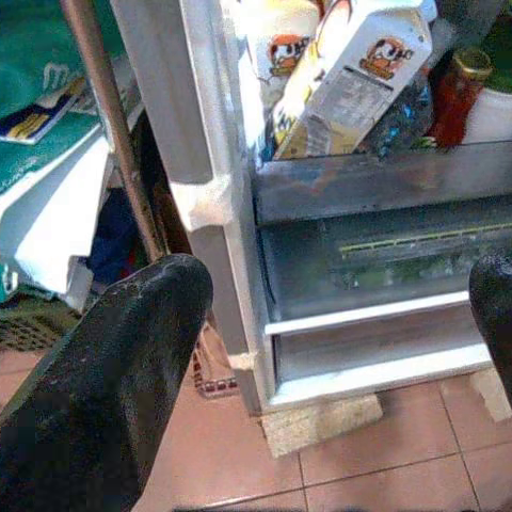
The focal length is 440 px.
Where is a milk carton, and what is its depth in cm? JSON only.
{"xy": [370, 45], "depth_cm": 33.1}
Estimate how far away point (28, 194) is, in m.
0.38
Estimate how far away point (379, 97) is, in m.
0.37
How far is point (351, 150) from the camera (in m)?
0.42
